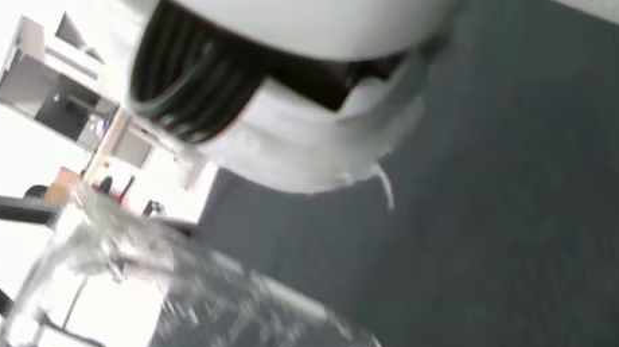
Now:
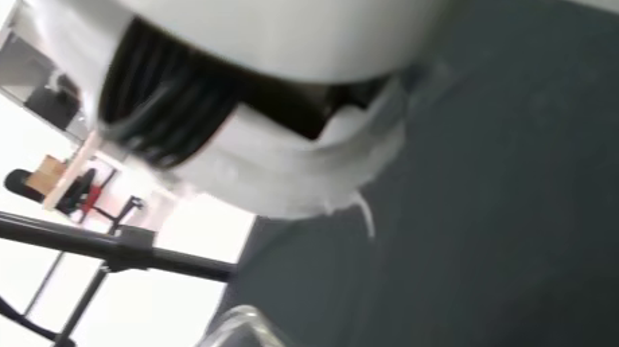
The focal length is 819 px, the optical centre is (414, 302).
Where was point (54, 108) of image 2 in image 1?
[65, 119]
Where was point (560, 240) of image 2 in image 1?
[470, 108]
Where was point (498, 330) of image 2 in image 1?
[409, 216]
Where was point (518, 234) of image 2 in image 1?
[433, 115]
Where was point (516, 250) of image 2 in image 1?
[430, 132]
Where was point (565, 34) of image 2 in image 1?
out of view
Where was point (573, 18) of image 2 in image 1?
out of view
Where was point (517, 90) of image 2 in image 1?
out of view
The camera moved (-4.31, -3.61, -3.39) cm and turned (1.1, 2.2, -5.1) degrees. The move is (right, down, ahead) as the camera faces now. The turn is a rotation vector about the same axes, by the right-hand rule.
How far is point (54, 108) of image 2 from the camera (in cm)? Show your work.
In image 1: (65, 119)
Lens distortion: small
With the camera's turn undone = (65, 119) rotated by (-1.1, -2.2, 5.1) degrees = (46, 100)
Disparity in x = 46 − 54 = -8 px, too small to triangulate
Depth by eye ≈ 492.7 cm
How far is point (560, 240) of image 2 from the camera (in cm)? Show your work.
In image 1: (470, 108)
Lens distortion: small
With the camera's turn undone = (470, 108) rotated by (-1.1, -2.2, 5.1) degrees = (455, 129)
Disparity in y = 129 − 240 = -111 px
Pixels from centre = 129 − 302 = -173 px
Depth = (focal length × move down − pixels from centre × move ahead) ÷ disparity = (819 × (-3.61) − (-173) × (-3.39)) ÷ (-111) = (-2956.59 − 586.47) ÷ (-111) = -3543.06 ÷ (-111) = 31.9 cm
